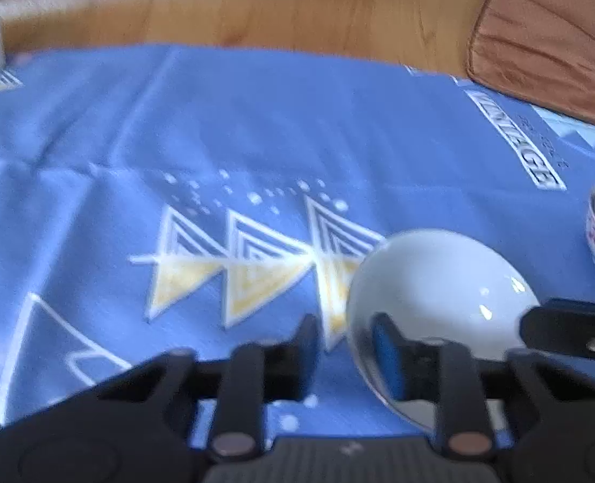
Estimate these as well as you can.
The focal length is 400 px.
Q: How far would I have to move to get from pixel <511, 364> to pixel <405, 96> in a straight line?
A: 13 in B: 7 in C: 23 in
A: A
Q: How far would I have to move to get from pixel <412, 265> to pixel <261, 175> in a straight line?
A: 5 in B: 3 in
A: A
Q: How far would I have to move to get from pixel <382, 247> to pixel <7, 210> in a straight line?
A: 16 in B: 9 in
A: B
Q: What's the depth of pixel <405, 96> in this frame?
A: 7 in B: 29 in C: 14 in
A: C
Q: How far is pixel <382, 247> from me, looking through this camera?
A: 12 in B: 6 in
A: B
